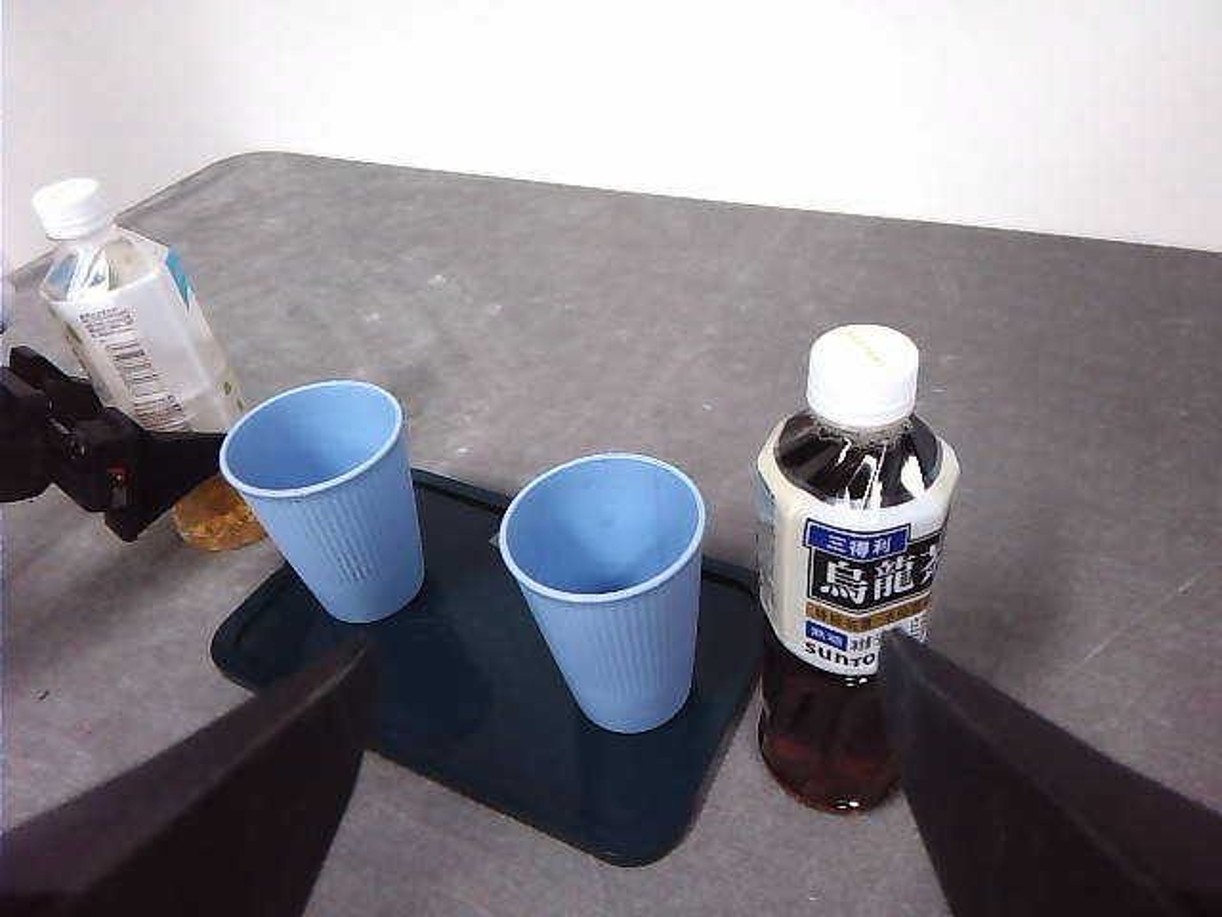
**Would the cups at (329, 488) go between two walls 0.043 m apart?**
No.

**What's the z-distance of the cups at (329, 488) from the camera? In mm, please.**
Roughly 377 mm.

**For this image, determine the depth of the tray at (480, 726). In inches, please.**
Roughly 15.7 in.

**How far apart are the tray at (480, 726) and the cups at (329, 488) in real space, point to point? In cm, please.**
Roughly 12.9 cm.

